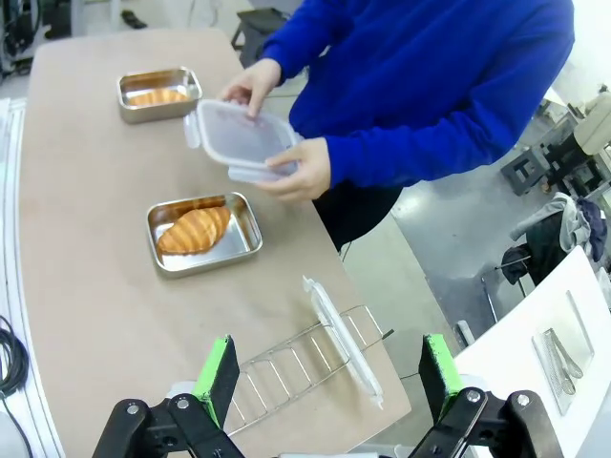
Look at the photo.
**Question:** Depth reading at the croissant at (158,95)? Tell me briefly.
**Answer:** It's about 26.8 inches away.

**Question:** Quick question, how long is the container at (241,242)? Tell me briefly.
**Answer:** Around 7.5 inches long.

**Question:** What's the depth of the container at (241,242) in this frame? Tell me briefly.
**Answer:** The camera is 25.0 inches from the container at (241,242).

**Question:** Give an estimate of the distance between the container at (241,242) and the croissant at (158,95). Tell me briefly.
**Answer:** 15.3 inches or so.

